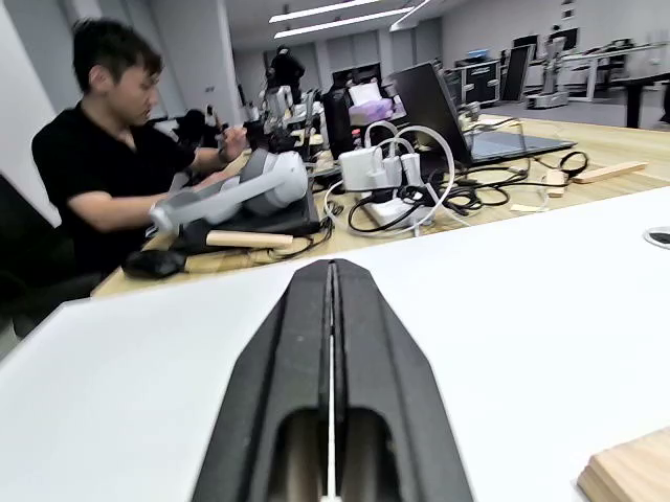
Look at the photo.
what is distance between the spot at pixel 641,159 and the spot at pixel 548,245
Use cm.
about 40.8 cm
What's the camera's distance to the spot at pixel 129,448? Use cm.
about 24.4 cm
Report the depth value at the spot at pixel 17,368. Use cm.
about 36.1 cm
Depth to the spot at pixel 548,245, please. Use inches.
about 14.9 in
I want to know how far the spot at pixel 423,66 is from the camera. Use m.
about 0.719 m
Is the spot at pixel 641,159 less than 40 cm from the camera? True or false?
false
